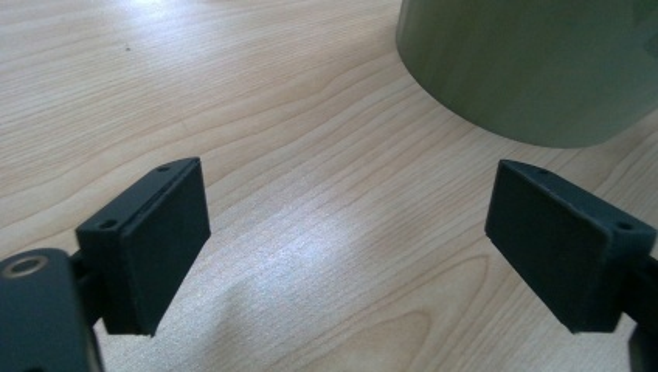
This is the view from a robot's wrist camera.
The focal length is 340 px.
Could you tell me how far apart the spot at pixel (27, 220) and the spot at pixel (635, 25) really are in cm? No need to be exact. 25 cm.
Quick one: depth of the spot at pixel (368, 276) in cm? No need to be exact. 14 cm.
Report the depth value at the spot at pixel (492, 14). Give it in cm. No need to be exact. 15 cm.
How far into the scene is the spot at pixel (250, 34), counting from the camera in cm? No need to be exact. 21 cm.
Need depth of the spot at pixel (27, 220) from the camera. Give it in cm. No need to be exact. 13 cm.
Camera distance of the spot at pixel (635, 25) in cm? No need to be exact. 13 cm.
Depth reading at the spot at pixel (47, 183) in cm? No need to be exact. 14 cm.
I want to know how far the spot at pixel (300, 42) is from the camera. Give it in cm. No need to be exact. 22 cm.
